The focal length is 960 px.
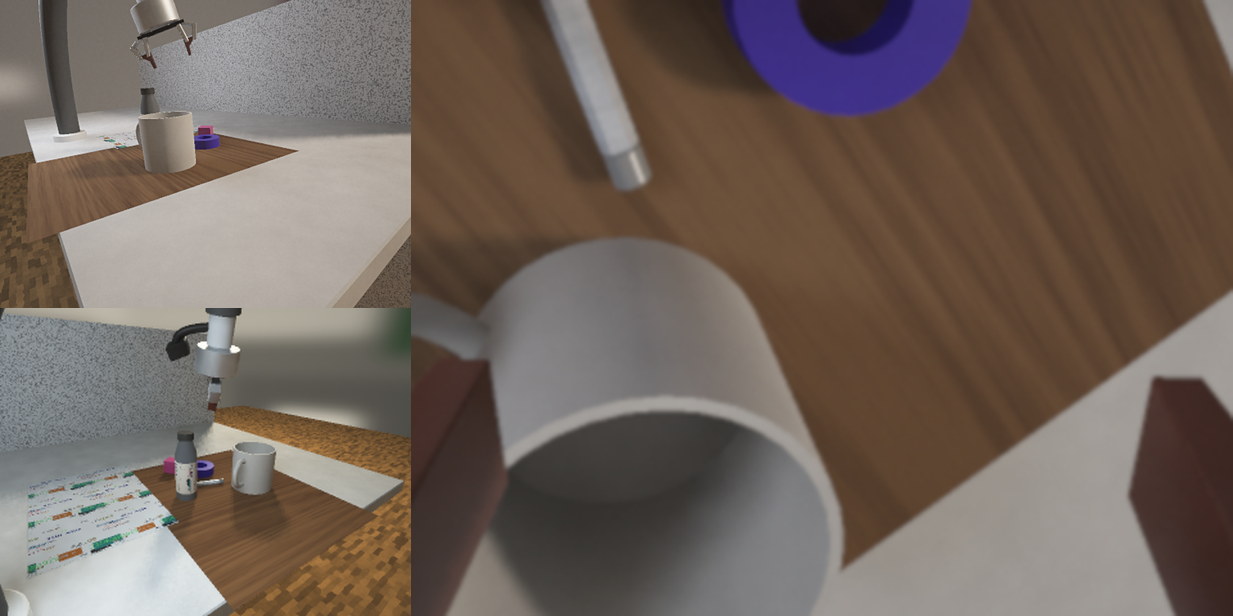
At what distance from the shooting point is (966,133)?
0.941 feet

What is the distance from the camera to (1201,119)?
0.31 m

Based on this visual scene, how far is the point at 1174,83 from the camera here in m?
0.30

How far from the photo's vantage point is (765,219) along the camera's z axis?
28.2cm

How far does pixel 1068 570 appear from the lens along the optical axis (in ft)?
1.24

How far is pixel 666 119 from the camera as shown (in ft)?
0.86

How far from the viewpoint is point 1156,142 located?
1.002 feet

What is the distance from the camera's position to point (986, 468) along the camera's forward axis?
34.5cm
